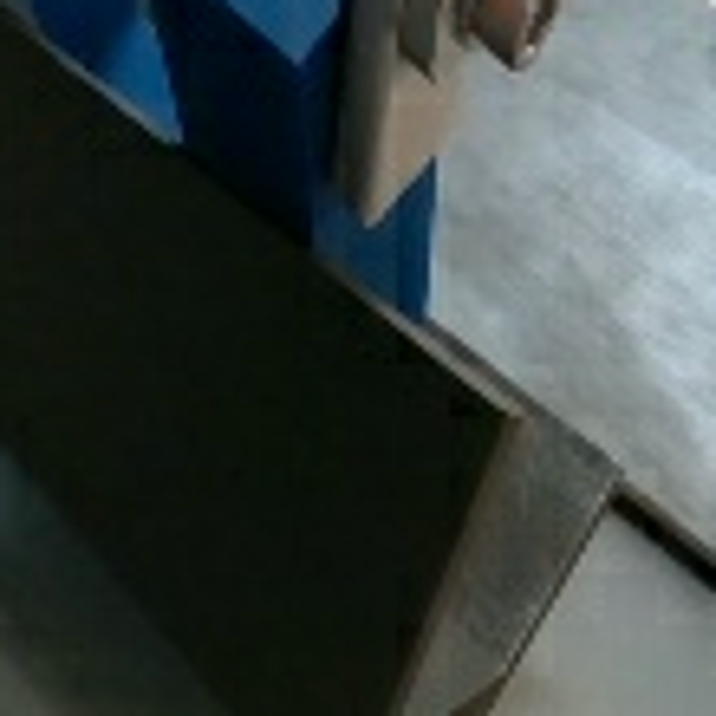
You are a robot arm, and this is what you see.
Which object lies further away from the lens, pixel column 510, row 218 or the black fixture @ column 192, row 406?
Answer: pixel column 510, row 218
What's the depth of pixel column 504, row 198 in this frame in inches?
Answer: 16.3
Where along the depth axis is pixel column 569, row 556, counting from the camera in inches?
Answer: 7.8
Estimate depth: pixel column 699, row 87. [inches]
Answer: 17.4
Tell me the distance between the camera and pixel column 387, row 3. [inches]
Answer: 4.4
Give me the depth of pixel column 218, row 309. [inches]
Answer: 5.9
I'd like the distance from the camera to pixel column 328, row 3. [inches]
Answer: 4.7
